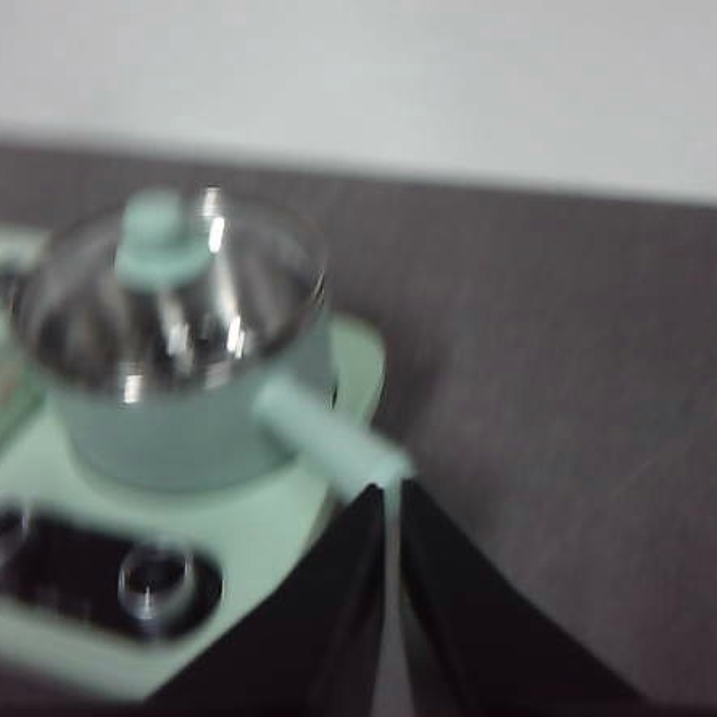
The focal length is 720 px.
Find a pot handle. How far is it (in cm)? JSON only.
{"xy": [352, 455], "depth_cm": 31.6}
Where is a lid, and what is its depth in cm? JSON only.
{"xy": [166, 294], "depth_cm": 34.9}
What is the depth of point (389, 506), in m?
0.310
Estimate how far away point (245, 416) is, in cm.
34.8
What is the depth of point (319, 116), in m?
0.765
